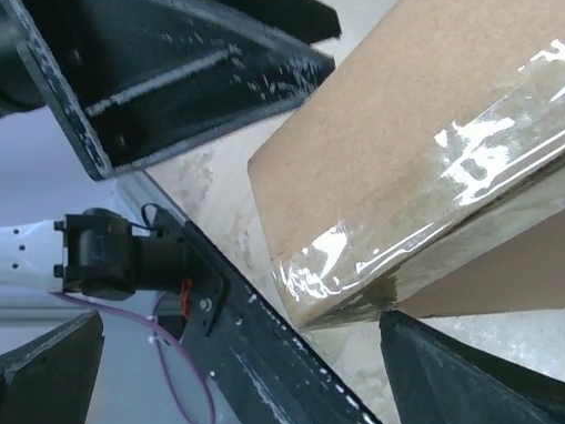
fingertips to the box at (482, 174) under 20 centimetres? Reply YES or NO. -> YES
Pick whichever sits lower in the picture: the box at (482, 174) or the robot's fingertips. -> the robot's fingertips
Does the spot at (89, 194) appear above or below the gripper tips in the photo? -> above
